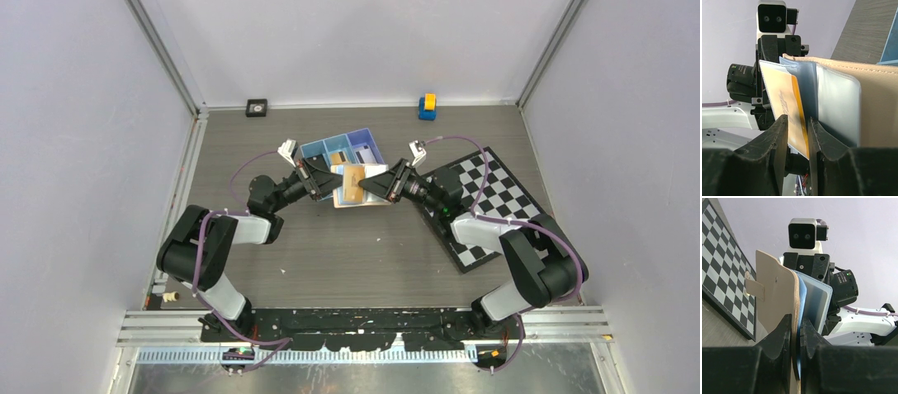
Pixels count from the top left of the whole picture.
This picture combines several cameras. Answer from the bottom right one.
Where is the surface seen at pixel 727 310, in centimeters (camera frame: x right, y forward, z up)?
(-17.4, 41.8, -3.6)

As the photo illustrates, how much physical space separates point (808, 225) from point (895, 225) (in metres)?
0.616

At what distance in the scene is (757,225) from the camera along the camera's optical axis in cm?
69.8

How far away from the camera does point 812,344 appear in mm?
83

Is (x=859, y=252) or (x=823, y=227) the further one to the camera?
(x=859, y=252)

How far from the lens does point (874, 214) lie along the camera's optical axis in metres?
0.699

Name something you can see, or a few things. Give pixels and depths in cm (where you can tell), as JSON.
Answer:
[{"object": "small green light", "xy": [849, 273], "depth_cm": 33.9}, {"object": "purple cable", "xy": [865, 313]}, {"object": "black bracket", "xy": [806, 265], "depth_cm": 26.0}, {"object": "black motor block", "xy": [843, 286], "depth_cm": 32.9}]

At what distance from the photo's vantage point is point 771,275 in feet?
0.529

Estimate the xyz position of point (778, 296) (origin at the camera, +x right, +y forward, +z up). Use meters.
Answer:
(-0.018, 0.153, 0.000)

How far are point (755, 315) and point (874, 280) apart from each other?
54.5cm

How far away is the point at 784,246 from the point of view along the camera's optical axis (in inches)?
28.72

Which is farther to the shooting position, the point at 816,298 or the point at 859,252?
the point at 859,252

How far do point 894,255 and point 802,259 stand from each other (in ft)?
2.129

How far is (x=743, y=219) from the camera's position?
0.688 metres

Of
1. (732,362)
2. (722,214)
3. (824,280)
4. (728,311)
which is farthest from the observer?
(722,214)

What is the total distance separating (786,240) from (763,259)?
0.580m

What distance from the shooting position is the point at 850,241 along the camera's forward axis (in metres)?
0.732

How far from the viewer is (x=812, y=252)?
11.16 inches
